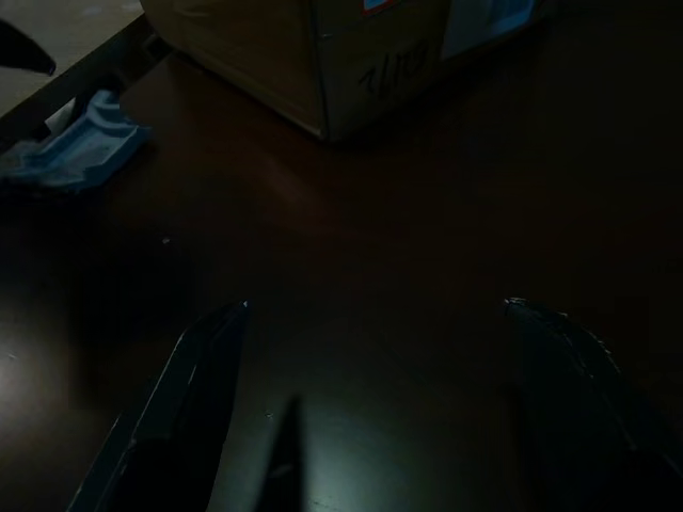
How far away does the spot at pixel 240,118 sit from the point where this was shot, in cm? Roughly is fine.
Approximately 27 centimeters.

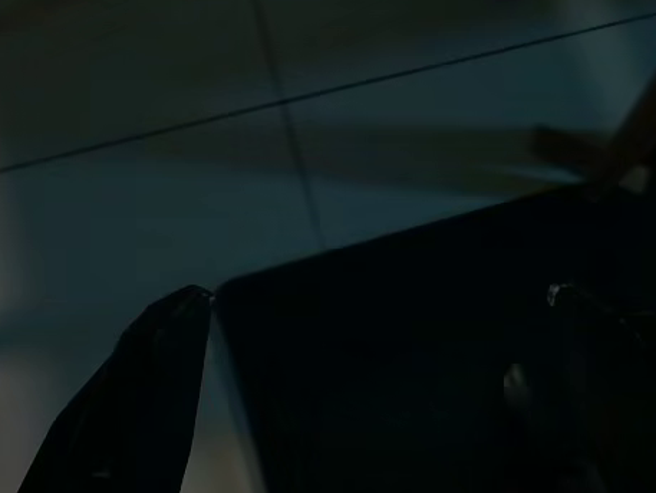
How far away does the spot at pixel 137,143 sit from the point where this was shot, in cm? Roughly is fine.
Approximately 75 centimeters.

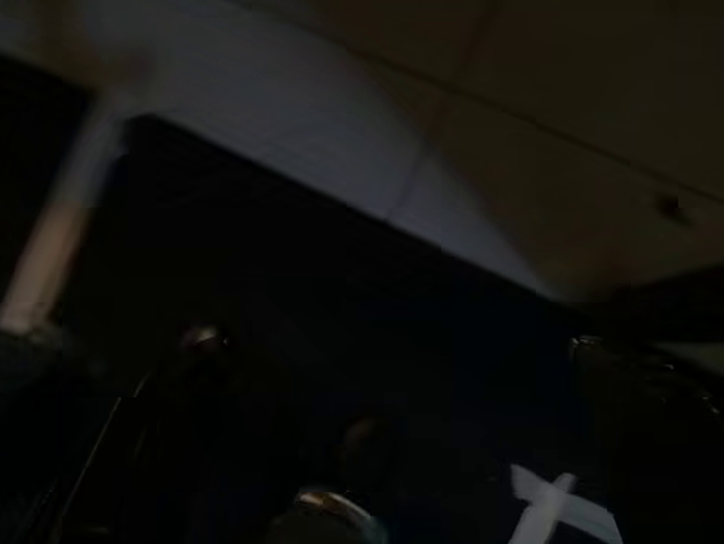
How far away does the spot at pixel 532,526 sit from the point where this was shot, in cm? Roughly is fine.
Approximately 64 centimeters.

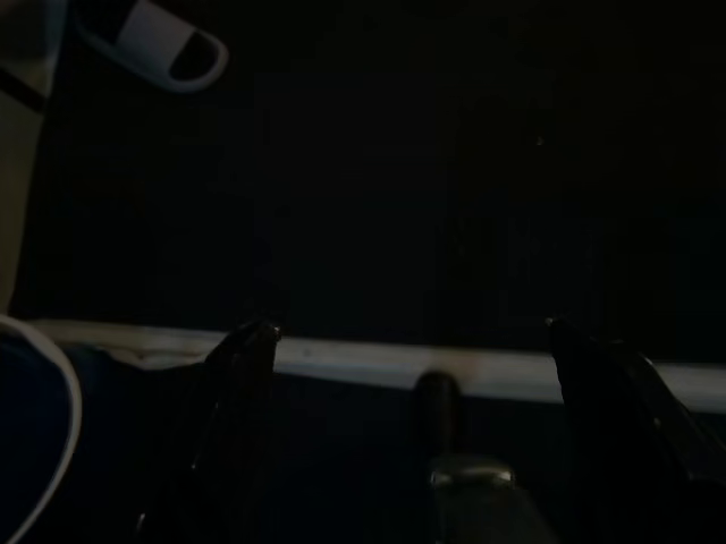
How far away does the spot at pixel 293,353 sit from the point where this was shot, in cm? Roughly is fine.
Approximately 66 centimeters.

